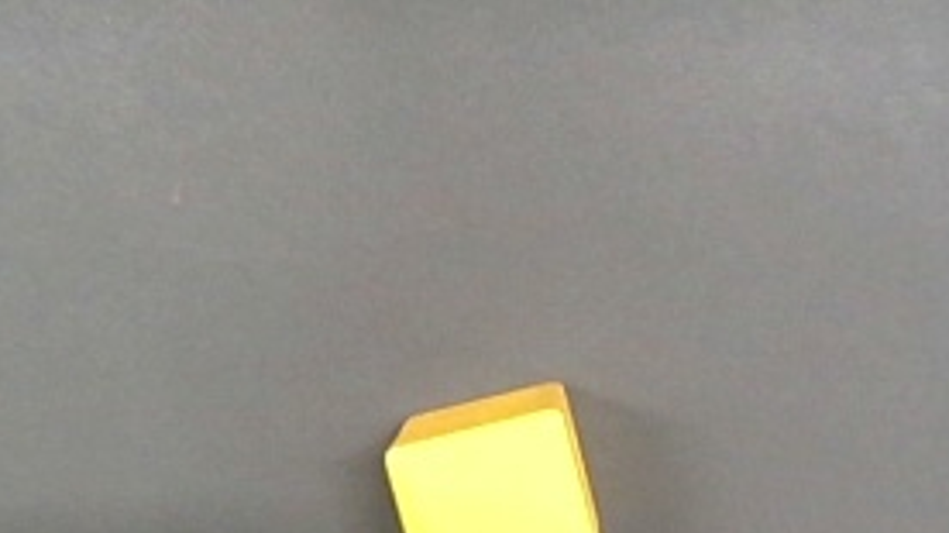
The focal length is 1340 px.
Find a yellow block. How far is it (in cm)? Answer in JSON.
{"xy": [489, 486], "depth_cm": 36.7}
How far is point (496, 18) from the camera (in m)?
0.398
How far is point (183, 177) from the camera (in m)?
0.404
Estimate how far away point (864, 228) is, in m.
0.409
